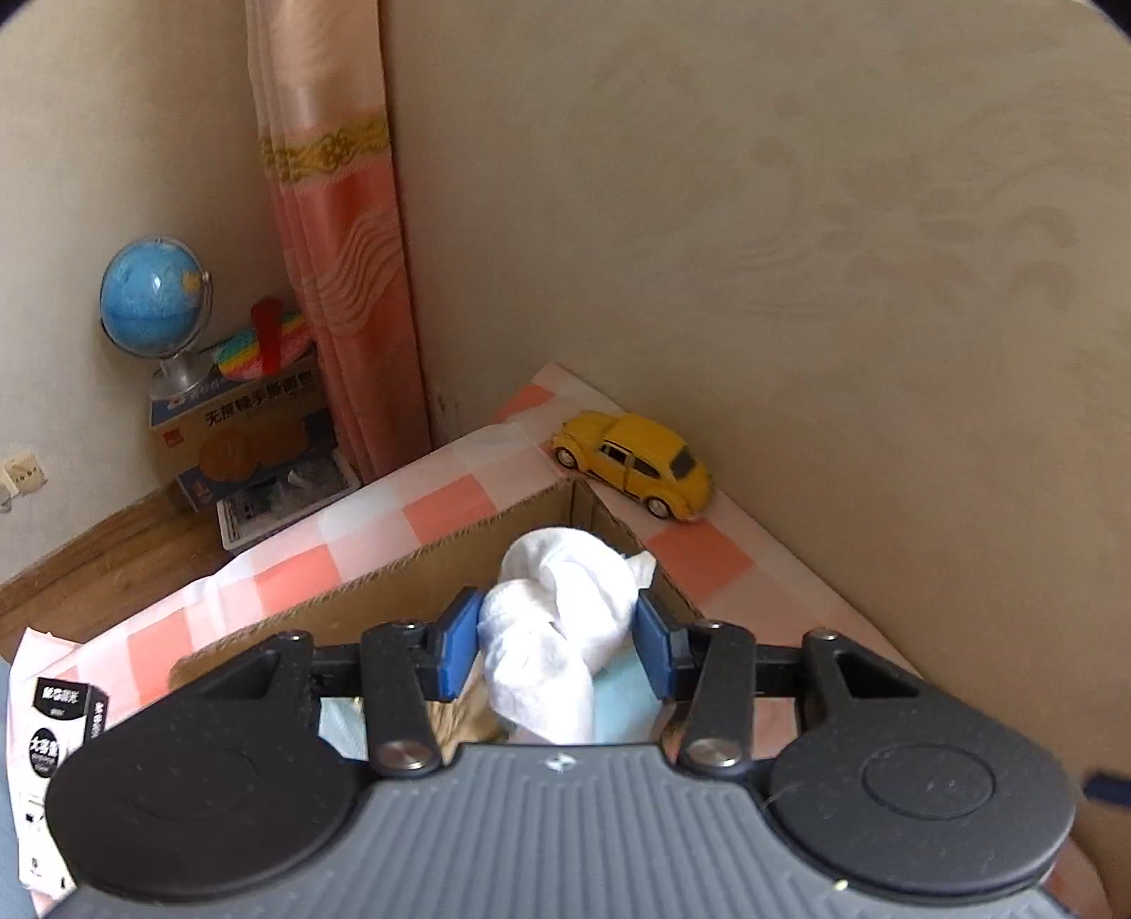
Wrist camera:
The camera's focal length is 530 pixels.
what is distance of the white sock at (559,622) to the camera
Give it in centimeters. 13.1
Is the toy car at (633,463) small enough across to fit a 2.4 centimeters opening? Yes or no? No.
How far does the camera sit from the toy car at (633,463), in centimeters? 33.6
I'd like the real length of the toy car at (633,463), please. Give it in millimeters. 112
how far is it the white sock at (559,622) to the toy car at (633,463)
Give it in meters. 0.215
